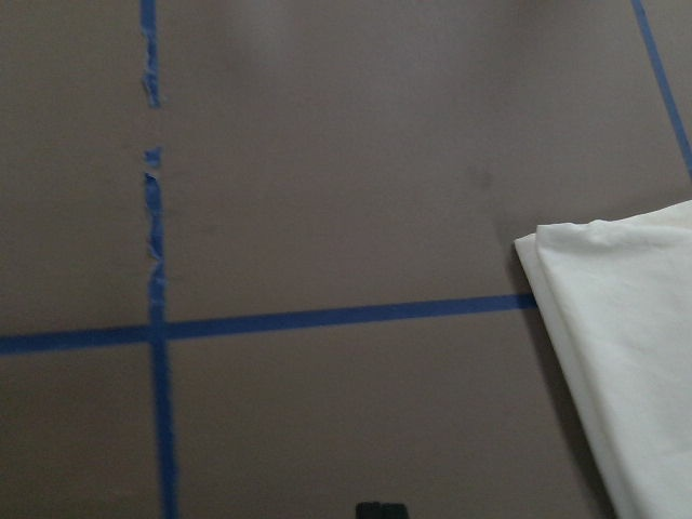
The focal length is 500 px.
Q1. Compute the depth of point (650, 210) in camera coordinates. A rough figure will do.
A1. That's 14 inches.

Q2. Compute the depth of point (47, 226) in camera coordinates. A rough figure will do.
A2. That's 11 inches.

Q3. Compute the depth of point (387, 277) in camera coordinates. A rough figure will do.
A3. That's 12 inches.

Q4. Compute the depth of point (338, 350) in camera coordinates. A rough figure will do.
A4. That's 12 inches.

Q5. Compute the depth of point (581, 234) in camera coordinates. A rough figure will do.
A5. That's 14 inches.

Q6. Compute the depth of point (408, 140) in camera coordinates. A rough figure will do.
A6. That's 14 inches.

